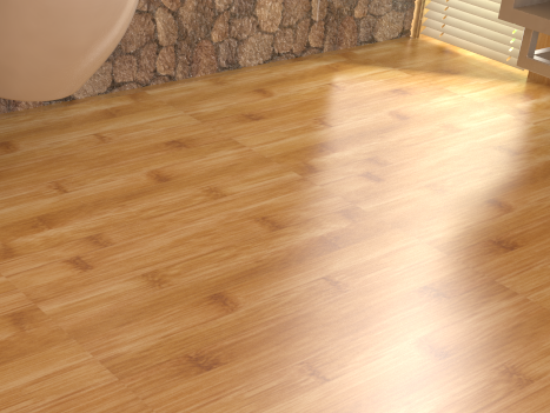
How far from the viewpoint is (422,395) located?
177 centimetres

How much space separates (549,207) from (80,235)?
1.11 meters

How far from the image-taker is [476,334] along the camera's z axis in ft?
6.44

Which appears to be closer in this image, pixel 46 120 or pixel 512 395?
pixel 512 395

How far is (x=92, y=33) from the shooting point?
2.15 m

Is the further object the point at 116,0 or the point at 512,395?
the point at 116,0

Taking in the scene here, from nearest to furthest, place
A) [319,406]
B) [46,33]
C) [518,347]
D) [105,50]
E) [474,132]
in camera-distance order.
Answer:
1. [319,406]
2. [518,347]
3. [46,33]
4. [105,50]
5. [474,132]

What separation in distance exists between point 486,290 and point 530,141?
0.88m

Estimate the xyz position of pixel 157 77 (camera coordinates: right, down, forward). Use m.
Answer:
(-0.33, -0.37, 2.95)

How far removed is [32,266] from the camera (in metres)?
2.00

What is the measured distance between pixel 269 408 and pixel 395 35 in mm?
2145

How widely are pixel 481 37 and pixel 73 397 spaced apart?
227cm

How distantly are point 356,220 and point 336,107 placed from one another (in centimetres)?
71

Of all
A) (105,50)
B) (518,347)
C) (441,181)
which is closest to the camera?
(518,347)

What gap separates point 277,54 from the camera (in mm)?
3239

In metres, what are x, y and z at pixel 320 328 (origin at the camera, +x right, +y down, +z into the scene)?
(0.08, 0.22, 1.92)

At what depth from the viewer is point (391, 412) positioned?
172cm

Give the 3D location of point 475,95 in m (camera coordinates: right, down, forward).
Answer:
(0.59, -0.33, 3.18)

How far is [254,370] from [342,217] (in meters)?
0.65

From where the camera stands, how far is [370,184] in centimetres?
252

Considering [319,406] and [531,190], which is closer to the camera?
[319,406]

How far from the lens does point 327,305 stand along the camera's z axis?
6.55 feet

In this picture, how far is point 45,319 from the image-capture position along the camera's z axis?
1.84 meters
